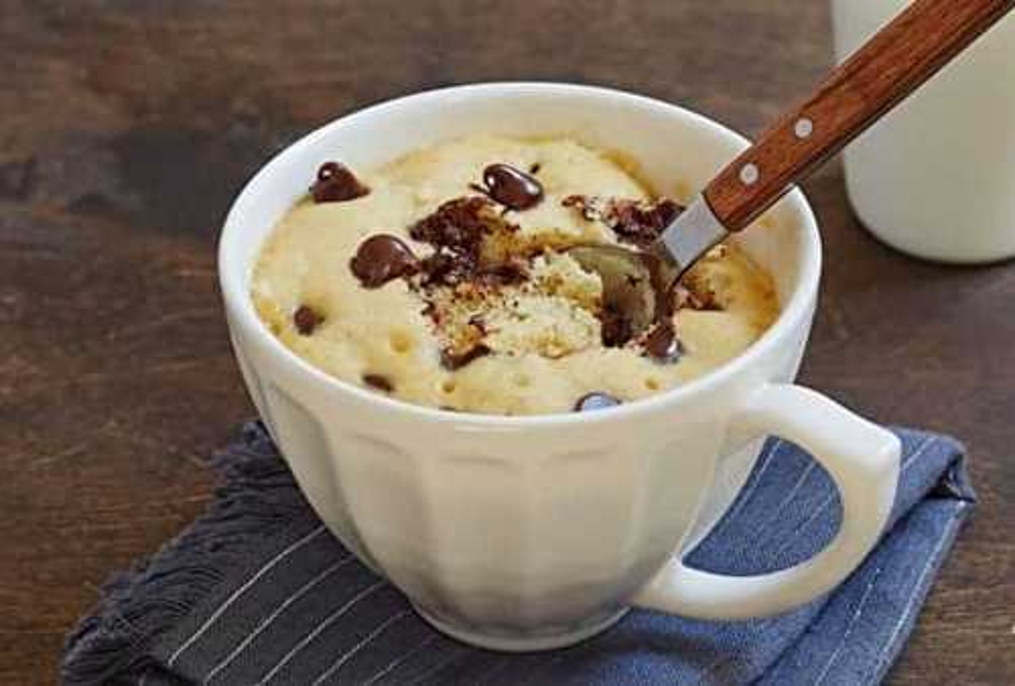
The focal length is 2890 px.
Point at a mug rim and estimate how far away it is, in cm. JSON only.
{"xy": [478, 419], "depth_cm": 48.3}
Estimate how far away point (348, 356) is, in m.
0.509
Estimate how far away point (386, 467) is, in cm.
49.5
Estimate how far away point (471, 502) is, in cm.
49.4
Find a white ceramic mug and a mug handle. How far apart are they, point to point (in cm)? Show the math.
White ceramic mug: pixel (555, 473), depth ~ 48.8 cm
Mug handle: pixel (855, 486), depth ~ 49.1 cm
Offset in the image plane ~ 5.1 cm
Depth offset = 49.1 - 48.8 = 0.3 cm
Distance = sqrt(offset in the image plane**2 + depth offset**2) = sqrt(5.1**2 + 0.3**2) = 5.1 cm
